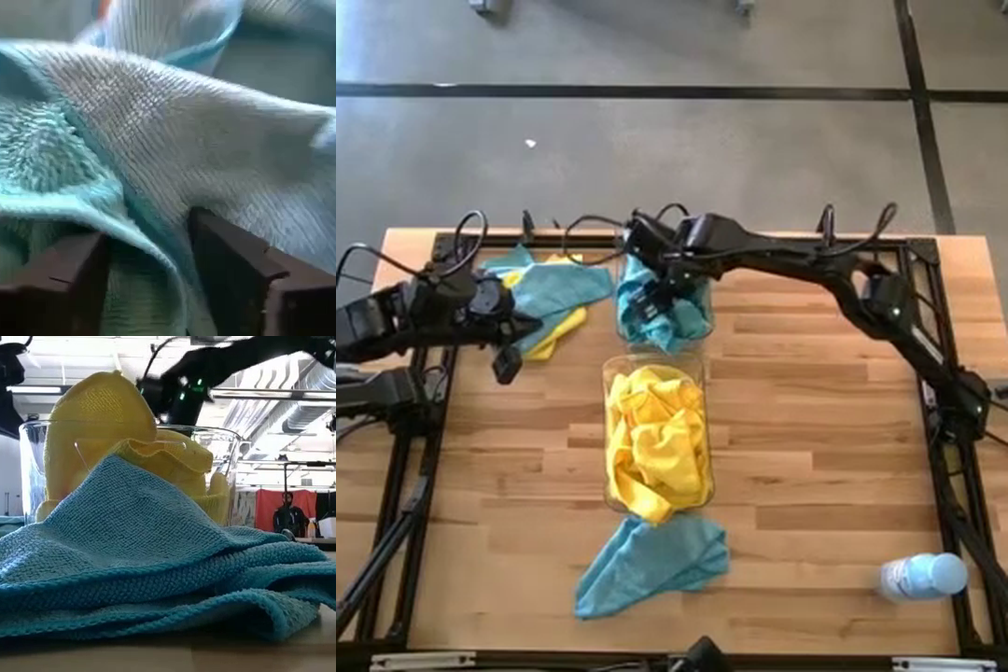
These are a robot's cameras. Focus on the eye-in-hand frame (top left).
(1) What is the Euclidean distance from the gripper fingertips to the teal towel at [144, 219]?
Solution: 1.3 cm in a straight line.
